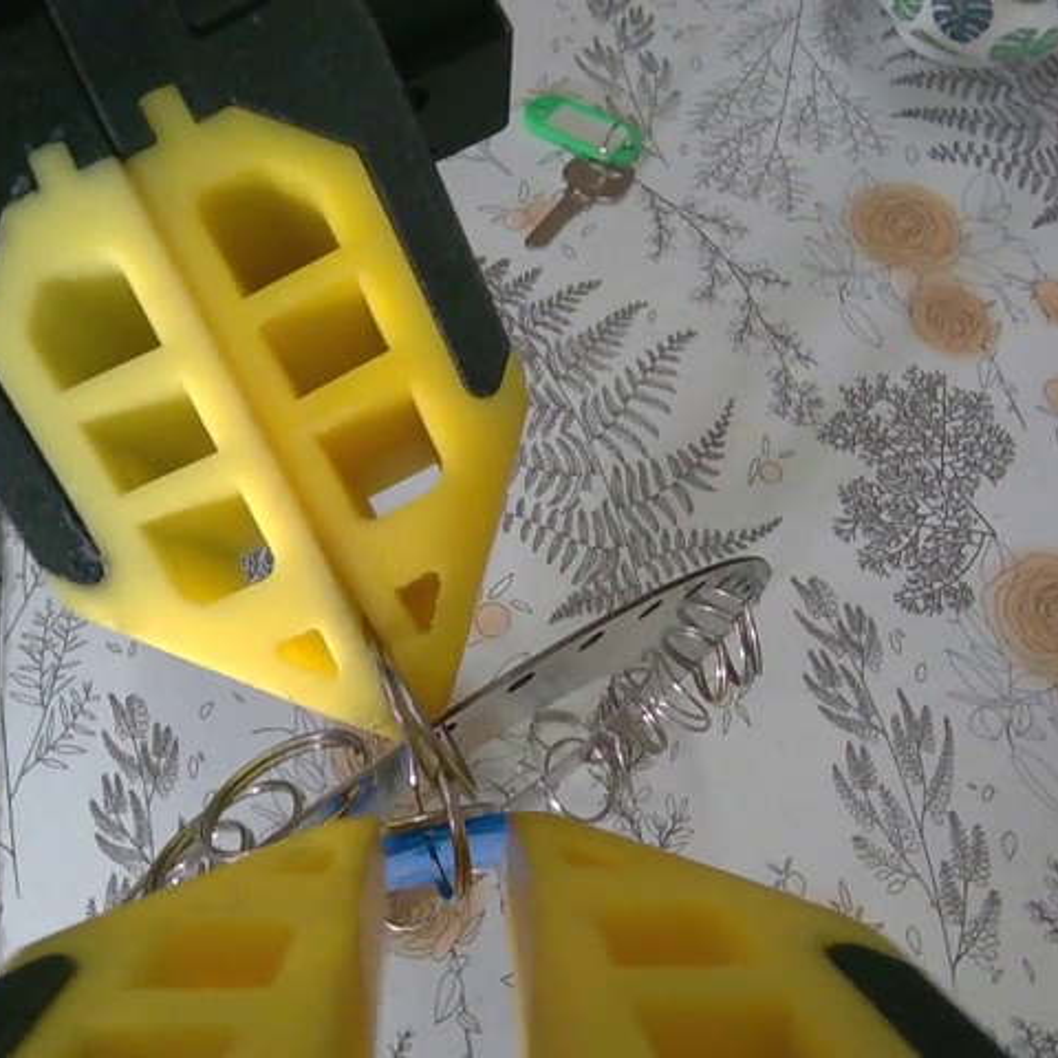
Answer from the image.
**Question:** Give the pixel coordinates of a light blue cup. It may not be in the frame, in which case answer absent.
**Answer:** absent

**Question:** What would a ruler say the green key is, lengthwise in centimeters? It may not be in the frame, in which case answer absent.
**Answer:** 4.9cm

